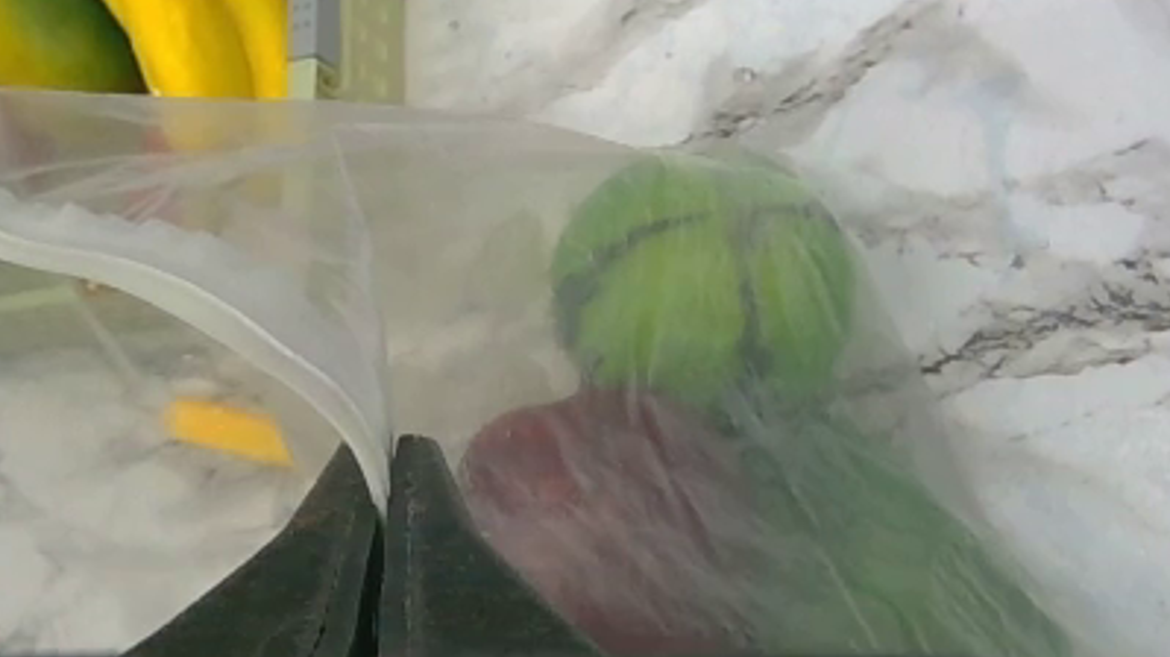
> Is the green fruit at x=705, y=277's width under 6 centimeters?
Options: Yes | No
No
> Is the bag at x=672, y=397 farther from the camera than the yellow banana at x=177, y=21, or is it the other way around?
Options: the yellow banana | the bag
the yellow banana
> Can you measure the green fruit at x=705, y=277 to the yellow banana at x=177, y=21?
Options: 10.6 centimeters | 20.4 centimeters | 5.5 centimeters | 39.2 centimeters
20.4 centimeters
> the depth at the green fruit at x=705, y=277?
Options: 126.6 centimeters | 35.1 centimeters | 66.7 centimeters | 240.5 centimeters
35.1 centimeters
